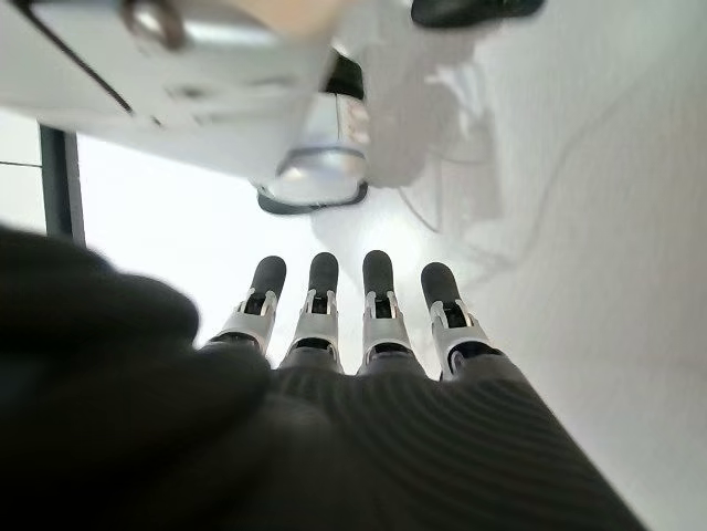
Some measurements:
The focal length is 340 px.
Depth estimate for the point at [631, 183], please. 35.1 centimetres
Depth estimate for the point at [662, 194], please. 34.4 centimetres
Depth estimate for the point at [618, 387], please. 37.5 centimetres
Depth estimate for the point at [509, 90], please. 37.8 centimetres
